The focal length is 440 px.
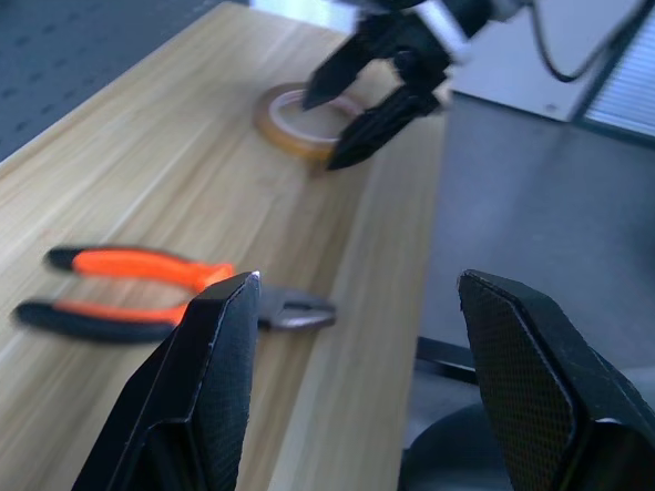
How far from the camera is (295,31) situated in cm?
49.9

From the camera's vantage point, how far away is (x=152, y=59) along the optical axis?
1.343 ft

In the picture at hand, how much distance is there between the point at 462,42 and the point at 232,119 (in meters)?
0.188

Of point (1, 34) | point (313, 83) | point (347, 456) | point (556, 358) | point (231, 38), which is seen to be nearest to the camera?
point (556, 358)

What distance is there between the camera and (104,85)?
0.361 meters

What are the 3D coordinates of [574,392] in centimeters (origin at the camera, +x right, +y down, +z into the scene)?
(3.4, 2.1, 6.1)

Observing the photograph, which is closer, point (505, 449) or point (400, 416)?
point (505, 449)

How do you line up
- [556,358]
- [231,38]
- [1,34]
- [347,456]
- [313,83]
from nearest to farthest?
[556,358] < [347,456] < [1,34] < [313,83] < [231,38]

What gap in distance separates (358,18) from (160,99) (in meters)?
0.182

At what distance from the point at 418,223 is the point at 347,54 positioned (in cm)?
13.2

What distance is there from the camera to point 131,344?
8.35 inches

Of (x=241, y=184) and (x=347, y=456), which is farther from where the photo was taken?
(x=241, y=184)

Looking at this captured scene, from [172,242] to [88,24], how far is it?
0.196 meters

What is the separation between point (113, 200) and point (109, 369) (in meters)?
0.121

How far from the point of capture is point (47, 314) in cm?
20.8

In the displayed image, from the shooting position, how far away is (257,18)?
0.509 meters

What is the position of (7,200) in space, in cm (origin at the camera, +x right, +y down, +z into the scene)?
(-20.0, -2.8, 26.5)

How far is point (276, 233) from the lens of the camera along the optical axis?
28.0cm

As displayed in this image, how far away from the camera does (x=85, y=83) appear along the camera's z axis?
33.9cm

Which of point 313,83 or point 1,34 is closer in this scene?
point 1,34

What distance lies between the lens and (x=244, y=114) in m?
0.368

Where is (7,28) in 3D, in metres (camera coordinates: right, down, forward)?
(-0.196, -0.133, 0.261)

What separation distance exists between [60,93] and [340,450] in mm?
314
